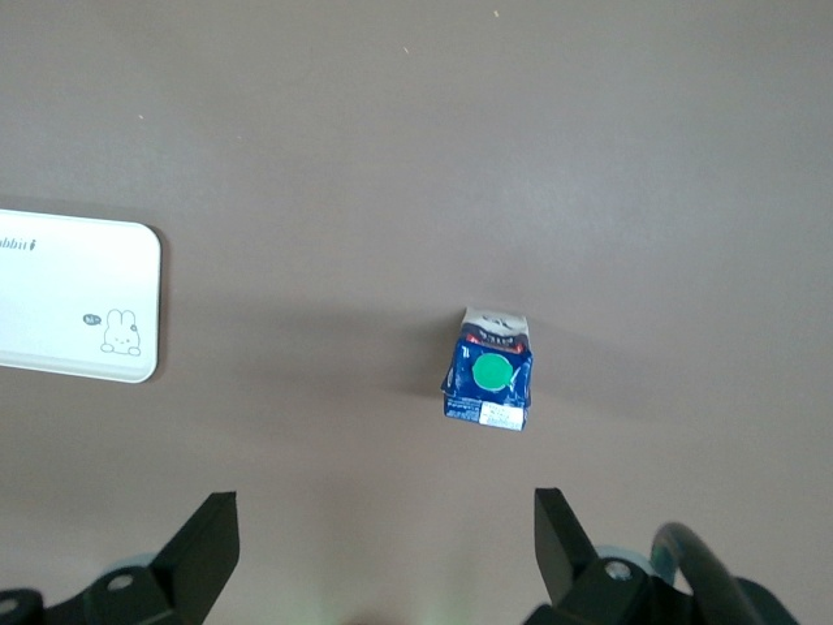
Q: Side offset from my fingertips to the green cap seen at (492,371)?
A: right: 7.9 centimeters
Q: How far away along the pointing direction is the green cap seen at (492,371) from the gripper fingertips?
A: 28.4 centimeters
